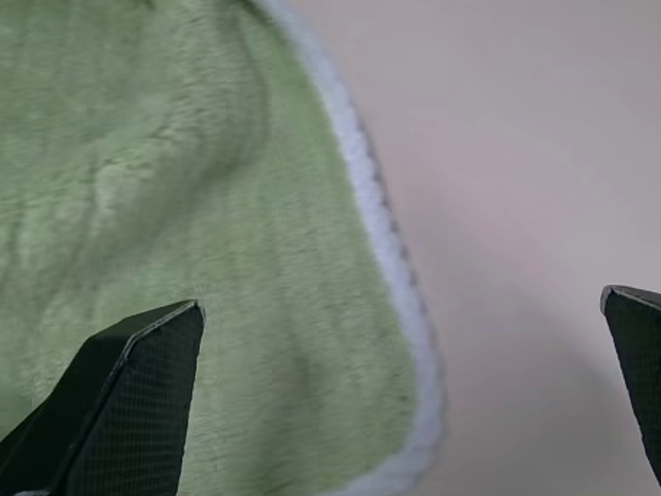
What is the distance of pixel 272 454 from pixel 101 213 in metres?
0.07

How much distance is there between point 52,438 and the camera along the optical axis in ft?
0.20

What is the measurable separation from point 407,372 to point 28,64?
14.6 centimetres

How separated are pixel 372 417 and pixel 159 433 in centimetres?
7.2

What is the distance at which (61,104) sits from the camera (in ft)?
0.56

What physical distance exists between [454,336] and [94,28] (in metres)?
0.15

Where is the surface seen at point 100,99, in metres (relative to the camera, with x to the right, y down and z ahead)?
(-0.068, -0.044, 0.175)

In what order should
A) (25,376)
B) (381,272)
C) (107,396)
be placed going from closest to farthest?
1. (107,396)
2. (25,376)
3. (381,272)

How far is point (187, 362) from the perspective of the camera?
9.5 cm

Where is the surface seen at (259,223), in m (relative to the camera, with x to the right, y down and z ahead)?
(-0.020, -0.007, 0.166)

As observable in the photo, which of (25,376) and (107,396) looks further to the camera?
(25,376)

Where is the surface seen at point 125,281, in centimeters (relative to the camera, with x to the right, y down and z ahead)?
(-5.0, 0.8, 14.1)

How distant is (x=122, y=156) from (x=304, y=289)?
2.25 inches

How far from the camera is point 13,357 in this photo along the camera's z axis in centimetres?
12.1

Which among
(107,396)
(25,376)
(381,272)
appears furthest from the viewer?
(381,272)

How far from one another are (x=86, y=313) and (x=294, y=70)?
11.5 centimetres

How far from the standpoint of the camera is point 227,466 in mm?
130

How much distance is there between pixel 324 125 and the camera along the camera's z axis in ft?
0.65

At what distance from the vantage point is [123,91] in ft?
0.58

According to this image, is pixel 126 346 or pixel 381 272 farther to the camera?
pixel 381 272

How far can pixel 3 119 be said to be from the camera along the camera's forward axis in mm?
164

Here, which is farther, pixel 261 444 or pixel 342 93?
pixel 342 93

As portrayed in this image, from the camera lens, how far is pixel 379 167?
7.89 inches
